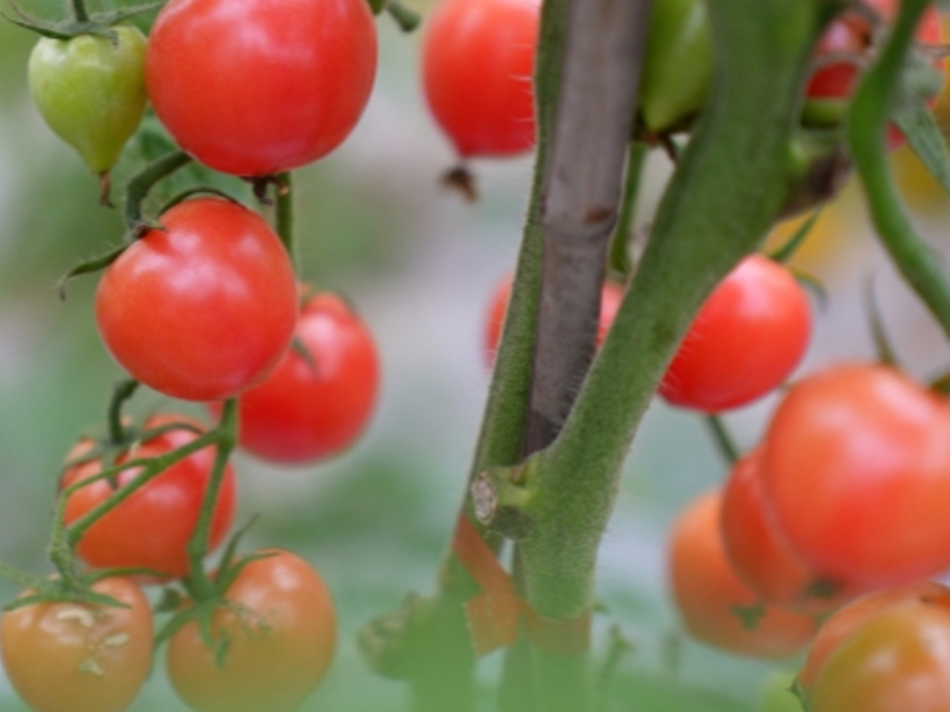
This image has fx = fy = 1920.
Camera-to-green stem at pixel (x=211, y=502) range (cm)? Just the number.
32.0

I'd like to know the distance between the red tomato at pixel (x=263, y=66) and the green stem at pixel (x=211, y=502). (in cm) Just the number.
8.4

